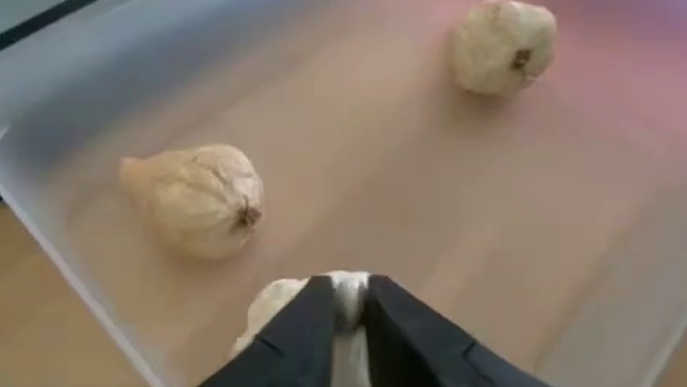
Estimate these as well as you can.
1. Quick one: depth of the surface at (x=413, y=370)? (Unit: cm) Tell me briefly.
The camera is separated from the surface at (x=413, y=370) by 6.9 centimeters.
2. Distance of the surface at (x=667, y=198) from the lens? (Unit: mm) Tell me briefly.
The distance from the camera to the surface at (x=667, y=198) is 238 millimeters.
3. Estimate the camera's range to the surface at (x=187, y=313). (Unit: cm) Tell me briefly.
The surface at (x=187, y=313) is at a depth of 17.2 centimeters.
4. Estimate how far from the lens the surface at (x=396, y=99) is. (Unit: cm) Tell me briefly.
The camera sees the surface at (x=396, y=99) at a depth of 24.9 centimeters.
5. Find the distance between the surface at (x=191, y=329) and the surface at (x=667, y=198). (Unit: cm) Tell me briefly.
Between the surface at (x=191, y=329) and the surface at (x=667, y=198), the distance is 21.4 centimeters.
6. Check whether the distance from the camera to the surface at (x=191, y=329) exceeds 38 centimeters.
No
